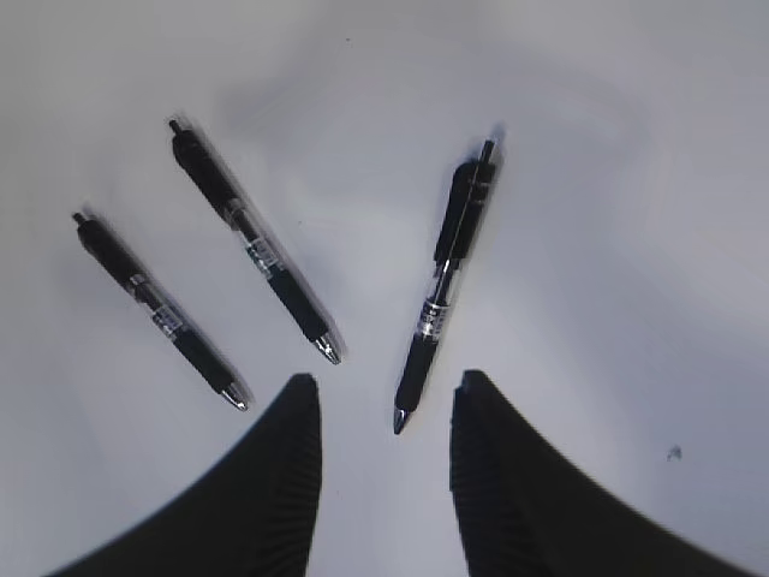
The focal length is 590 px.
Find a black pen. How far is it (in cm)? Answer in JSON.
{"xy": [471, 183], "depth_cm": 24.2}
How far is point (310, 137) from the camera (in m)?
0.28
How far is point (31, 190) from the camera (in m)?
0.35
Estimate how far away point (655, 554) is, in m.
0.06
